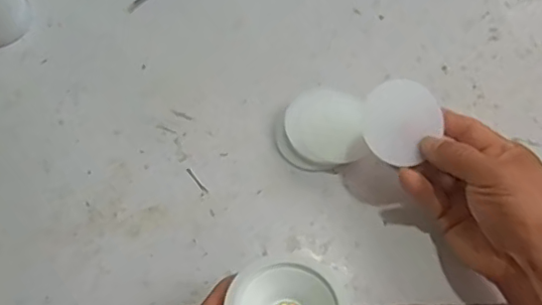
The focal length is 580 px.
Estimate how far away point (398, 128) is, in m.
0.395
